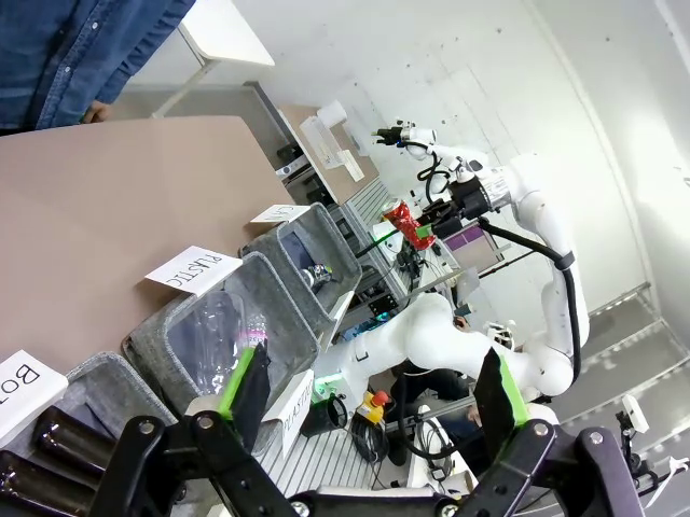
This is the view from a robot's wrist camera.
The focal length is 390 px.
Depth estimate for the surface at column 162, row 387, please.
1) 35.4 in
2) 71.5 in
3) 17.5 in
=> 3) 17.5 in
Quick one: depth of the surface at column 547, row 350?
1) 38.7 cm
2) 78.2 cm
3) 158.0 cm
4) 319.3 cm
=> 2) 78.2 cm
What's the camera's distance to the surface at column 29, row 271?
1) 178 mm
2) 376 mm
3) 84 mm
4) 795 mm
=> 2) 376 mm
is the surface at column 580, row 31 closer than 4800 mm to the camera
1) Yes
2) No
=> 1) Yes
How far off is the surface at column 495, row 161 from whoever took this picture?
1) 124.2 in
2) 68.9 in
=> 1) 124.2 in
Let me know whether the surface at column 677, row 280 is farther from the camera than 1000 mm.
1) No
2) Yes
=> 2) Yes
